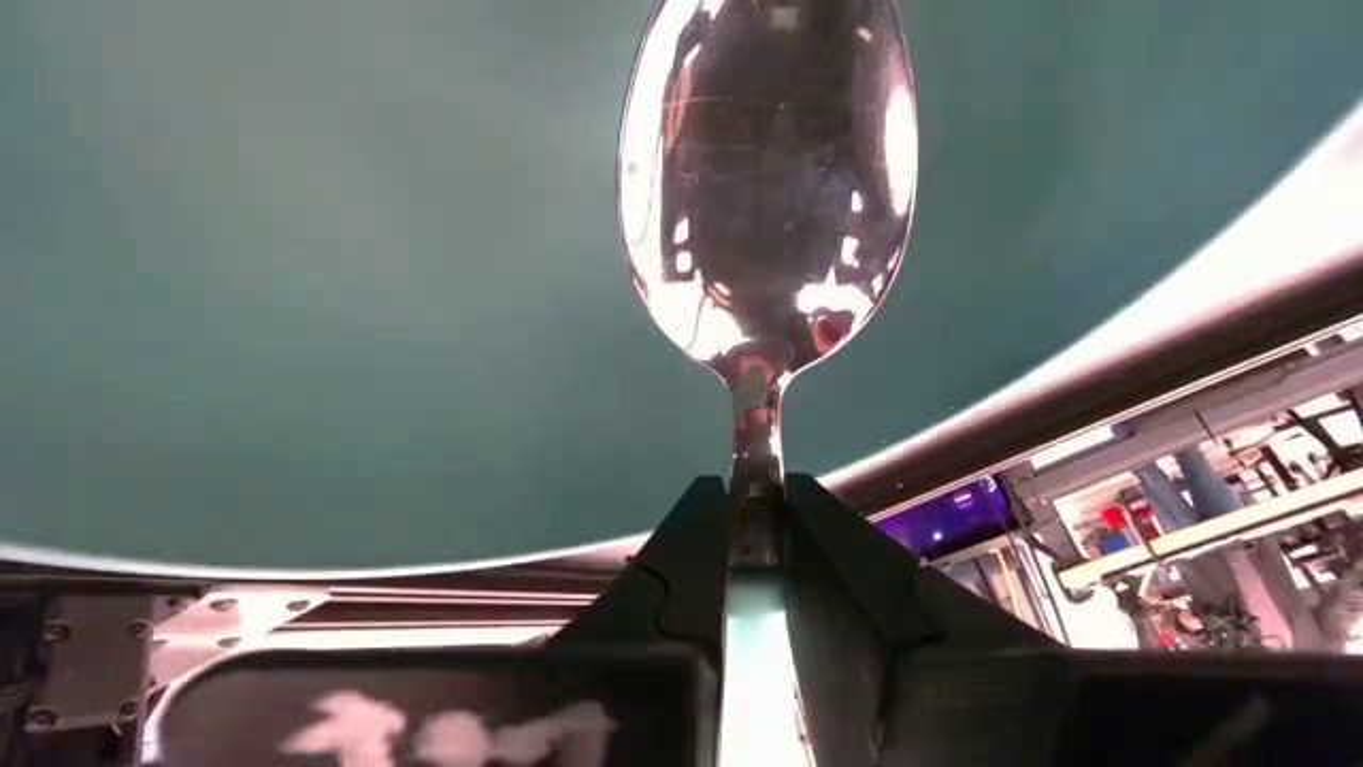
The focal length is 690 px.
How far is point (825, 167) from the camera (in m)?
0.09
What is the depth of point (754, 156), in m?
0.09
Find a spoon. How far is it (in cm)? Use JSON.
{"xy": [769, 128], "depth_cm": 9.2}
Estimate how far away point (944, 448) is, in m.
0.44
